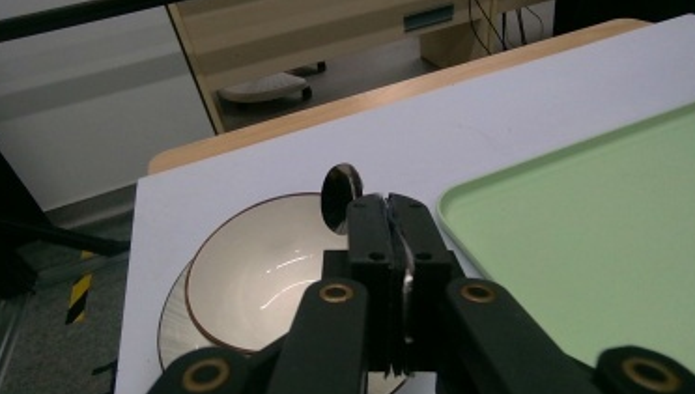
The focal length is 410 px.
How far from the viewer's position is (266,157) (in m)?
0.448

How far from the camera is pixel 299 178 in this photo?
409mm

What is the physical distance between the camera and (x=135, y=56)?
4.096 feet

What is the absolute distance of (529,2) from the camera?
1.614 metres

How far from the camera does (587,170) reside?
355mm

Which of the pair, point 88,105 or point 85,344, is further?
point 88,105

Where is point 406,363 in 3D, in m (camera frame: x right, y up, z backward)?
(0.012, -0.034, -0.082)

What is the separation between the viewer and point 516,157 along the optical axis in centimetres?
38.7

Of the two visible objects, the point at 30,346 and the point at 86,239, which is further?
the point at 86,239

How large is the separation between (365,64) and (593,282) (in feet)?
6.775

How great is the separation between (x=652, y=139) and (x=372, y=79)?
1740mm

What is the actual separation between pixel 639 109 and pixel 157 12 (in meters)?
1.266

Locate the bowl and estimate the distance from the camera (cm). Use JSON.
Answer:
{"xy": [255, 284], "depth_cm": 25.9}

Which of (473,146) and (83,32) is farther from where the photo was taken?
(83,32)

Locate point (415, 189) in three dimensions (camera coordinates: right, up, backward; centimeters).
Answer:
(6.2, 0.7, -37.0)

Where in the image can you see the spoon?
[340,197]

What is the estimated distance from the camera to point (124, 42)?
1.218 m

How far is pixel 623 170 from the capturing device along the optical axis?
348 mm

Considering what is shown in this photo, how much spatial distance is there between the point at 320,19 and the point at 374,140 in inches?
45.00
